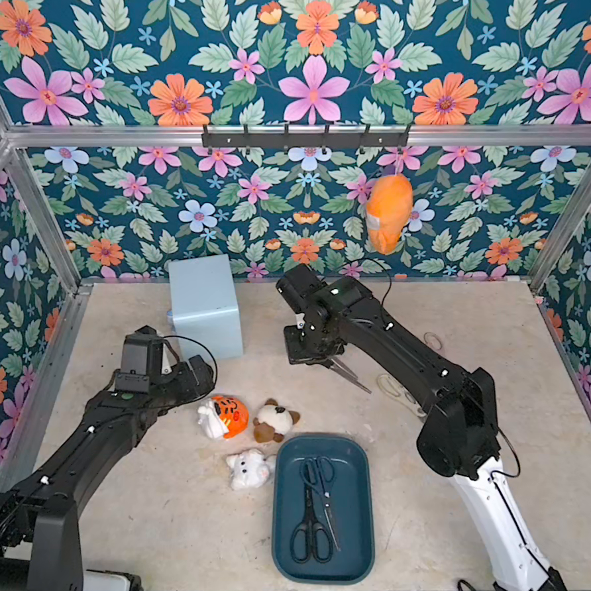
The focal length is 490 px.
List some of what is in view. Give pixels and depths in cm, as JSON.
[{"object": "orange tiger plush toy", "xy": [222, 416], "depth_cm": 92.4}, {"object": "orange hanging plush toy", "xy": [391, 197], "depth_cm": 98.4}, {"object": "brown dog plush toy", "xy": [272, 422], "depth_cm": 94.4}, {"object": "dark teal storage tray", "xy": [354, 453], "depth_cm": 87.7}, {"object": "white plush toy", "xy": [250, 468], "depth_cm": 88.0}]
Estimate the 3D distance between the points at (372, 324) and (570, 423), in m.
0.602
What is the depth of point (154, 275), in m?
1.260
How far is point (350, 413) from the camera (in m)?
1.002
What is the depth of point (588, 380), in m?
1.070
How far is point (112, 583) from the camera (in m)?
0.623
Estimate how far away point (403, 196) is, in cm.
98.4
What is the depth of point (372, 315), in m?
0.677
